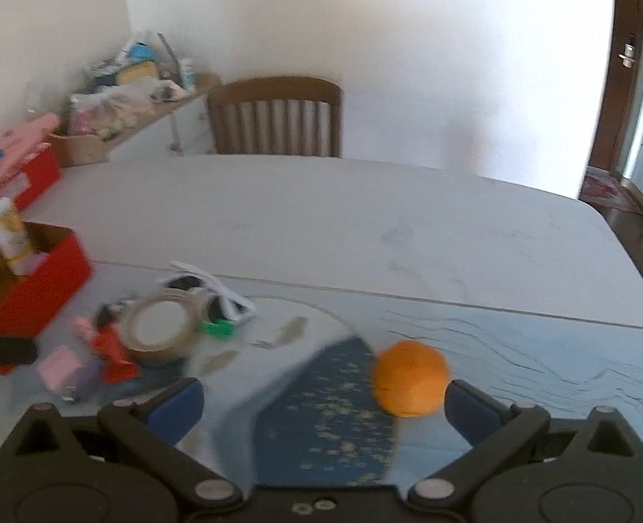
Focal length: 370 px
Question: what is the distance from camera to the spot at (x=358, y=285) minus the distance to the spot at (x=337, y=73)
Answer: -722 mm

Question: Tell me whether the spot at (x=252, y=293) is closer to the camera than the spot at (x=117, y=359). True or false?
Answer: False

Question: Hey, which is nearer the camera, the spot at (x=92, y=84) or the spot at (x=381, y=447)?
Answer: The spot at (x=381, y=447)

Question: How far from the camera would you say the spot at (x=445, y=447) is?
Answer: 224 mm

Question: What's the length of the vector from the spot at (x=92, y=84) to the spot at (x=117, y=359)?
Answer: 972 mm

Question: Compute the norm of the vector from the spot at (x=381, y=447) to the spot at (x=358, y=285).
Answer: 165 mm

